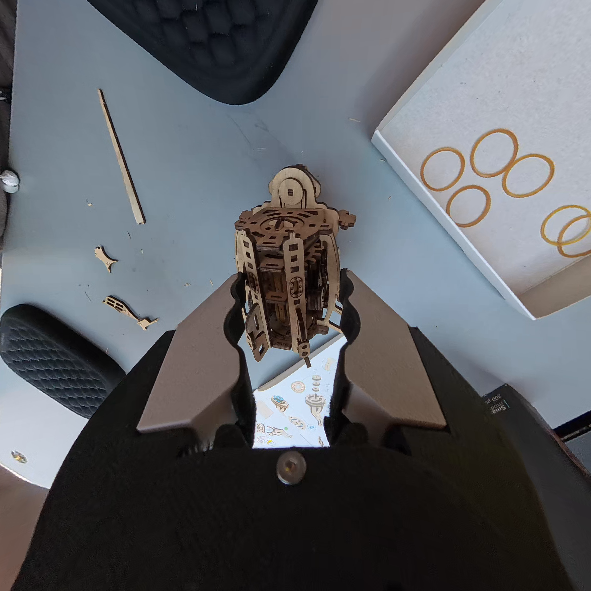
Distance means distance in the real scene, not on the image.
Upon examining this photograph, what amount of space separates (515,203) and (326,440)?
0.906 feet

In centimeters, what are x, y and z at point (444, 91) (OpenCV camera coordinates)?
(9.6, -13.2, 16.0)

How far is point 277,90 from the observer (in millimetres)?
179

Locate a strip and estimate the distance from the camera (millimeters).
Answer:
(121, 156), 218 millimeters

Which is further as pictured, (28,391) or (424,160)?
(28,391)

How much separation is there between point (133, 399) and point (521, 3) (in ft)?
0.877

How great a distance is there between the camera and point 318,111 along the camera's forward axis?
0.587 feet

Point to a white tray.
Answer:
(399,153)

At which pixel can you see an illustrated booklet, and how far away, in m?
(291, 406), 0.271 m

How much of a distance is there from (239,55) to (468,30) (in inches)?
5.23

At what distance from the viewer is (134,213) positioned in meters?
0.235

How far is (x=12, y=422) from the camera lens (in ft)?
1.454

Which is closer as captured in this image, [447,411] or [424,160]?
[447,411]

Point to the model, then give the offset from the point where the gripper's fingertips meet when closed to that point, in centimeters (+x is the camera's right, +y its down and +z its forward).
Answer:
(286, 255), offset (-0.3, -0.6, -3.6)

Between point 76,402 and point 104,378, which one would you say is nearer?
point 104,378

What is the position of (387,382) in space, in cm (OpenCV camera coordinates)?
(2.7, 2.5, 7.2)

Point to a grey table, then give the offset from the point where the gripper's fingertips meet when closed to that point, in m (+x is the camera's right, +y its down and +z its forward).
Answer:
[179, 166], offset (-0.098, -0.098, 0.060)

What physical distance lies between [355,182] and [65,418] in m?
0.551

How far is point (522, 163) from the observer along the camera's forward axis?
166 millimetres

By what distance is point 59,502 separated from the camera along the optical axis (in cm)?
4.9

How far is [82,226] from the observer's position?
257 millimetres

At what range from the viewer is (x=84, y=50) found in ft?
0.635
